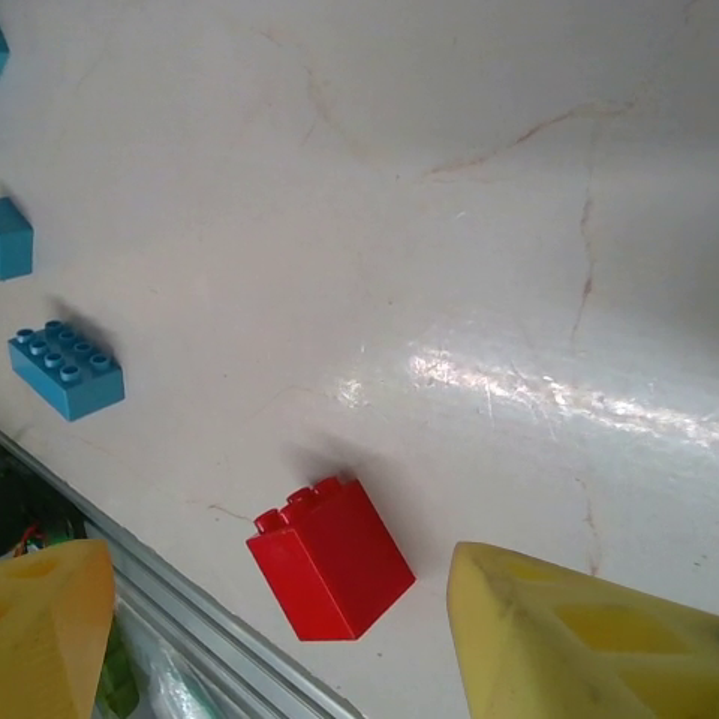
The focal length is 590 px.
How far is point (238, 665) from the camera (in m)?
0.316
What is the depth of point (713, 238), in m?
0.105
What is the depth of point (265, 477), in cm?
23.5
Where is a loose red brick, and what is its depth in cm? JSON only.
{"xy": [331, 557], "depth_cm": 17.9}
